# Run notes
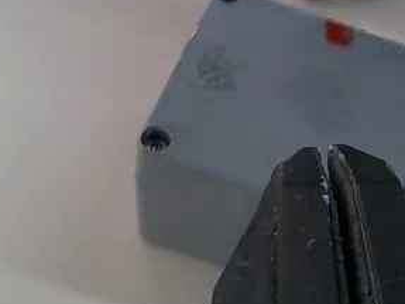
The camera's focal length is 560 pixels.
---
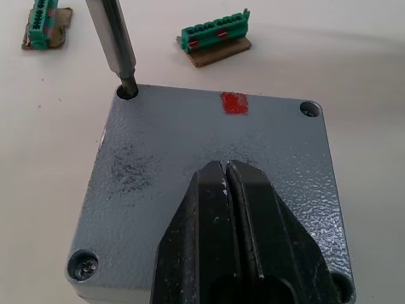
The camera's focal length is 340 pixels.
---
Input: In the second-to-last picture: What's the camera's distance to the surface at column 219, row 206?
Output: 13.9 cm
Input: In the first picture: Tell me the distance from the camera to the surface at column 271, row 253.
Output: 6.7 cm
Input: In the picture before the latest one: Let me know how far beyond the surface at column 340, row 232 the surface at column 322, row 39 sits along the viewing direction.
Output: 8.7 cm
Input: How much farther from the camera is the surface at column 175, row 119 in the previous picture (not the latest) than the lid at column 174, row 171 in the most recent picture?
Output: 4.4 cm
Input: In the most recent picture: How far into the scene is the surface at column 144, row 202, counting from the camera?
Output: 8.6 cm
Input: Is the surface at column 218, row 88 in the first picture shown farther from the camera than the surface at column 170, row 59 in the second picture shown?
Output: no
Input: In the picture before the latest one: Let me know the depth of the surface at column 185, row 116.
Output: 13.7 cm
